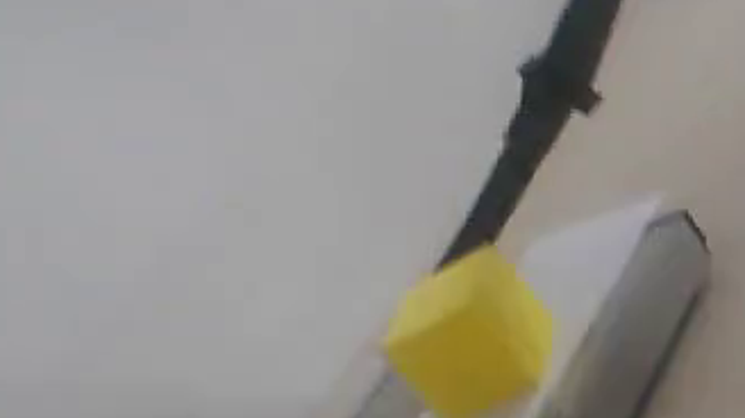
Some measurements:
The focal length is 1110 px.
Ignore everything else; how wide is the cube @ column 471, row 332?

8.4 cm.

